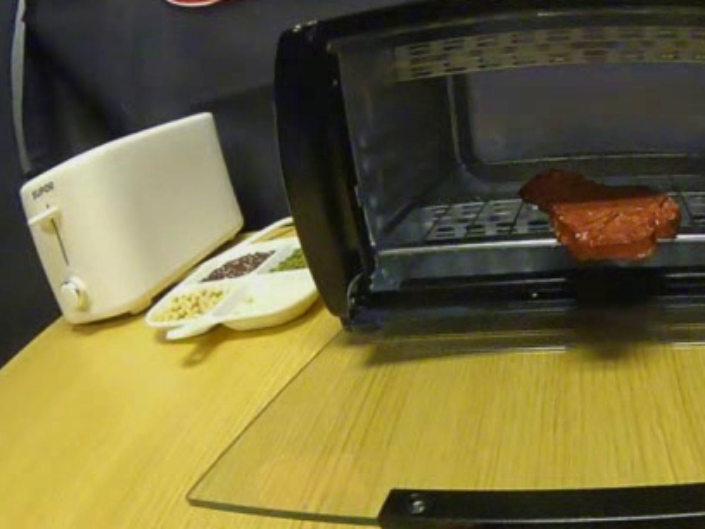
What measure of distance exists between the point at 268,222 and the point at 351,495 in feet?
1.677

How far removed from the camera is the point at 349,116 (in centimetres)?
29.7

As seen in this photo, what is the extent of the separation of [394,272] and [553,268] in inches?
3.58

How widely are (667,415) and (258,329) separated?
0.896 ft

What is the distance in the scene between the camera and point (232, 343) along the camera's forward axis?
1.229ft

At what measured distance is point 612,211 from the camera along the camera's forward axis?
247 mm

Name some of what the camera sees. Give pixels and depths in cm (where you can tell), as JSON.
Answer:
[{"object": "door handle", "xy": [633, 514], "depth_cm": 10.5}, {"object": "electric oven", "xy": [633, 151], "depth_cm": 41.4}, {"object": "food", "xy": [602, 216], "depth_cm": 24.6}, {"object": "glass door", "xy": [607, 410]}]

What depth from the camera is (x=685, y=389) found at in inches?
7.88

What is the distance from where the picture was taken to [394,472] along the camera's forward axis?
0.210 meters

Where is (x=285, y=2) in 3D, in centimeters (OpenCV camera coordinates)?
(-12.5, -35.5, 61.4)

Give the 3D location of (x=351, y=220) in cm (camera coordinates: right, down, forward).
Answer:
(-0.1, -2.7, 30.9)

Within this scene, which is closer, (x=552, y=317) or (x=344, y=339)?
(x=552, y=317)

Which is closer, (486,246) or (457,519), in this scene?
(457,519)

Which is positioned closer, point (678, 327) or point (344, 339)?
point (678, 327)

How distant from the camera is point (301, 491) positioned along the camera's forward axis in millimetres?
217

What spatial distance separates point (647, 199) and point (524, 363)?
11.4cm

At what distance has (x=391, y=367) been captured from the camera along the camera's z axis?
289 mm

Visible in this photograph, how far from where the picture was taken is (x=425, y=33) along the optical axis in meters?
0.257
